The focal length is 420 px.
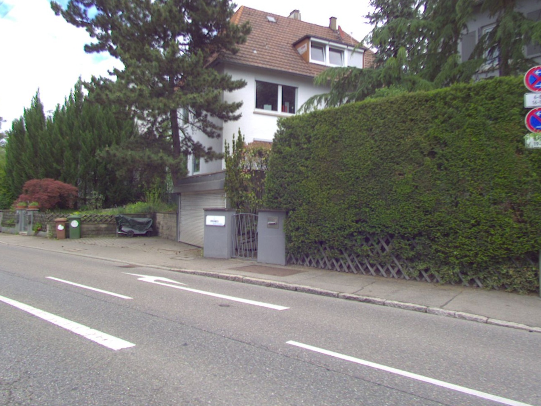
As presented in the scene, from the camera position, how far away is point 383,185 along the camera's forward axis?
8500 mm

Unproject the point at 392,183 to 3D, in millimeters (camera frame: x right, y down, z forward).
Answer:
(2367, -384, 8384)

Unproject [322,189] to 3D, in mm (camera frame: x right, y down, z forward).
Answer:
(1133, -297, 9436)

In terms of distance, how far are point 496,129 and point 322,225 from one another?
3838mm

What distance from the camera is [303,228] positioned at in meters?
9.83

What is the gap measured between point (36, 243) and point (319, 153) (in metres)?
14.0

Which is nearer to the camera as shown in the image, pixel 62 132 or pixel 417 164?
pixel 417 164

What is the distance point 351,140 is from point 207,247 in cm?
535

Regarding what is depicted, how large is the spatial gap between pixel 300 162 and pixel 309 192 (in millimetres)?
730

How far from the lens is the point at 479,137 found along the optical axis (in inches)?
294

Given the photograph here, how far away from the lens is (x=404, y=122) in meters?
8.41

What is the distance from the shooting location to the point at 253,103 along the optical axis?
62.6ft

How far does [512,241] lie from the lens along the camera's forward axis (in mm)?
7265

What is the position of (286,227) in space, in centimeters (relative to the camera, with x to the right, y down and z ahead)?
(36, 57, 1027)

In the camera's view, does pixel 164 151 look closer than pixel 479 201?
No

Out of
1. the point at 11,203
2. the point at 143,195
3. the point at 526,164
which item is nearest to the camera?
the point at 526,164

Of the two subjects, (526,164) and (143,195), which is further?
(143,195)

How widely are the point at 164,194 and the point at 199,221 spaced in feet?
30.4

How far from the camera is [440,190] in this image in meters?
7.83

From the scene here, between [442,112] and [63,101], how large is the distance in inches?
930

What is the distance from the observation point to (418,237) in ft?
27.0

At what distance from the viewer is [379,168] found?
8.57 m

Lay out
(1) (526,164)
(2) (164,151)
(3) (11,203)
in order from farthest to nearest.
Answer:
(3) (11,203) → (2) (164,151) → (1) (526,164)
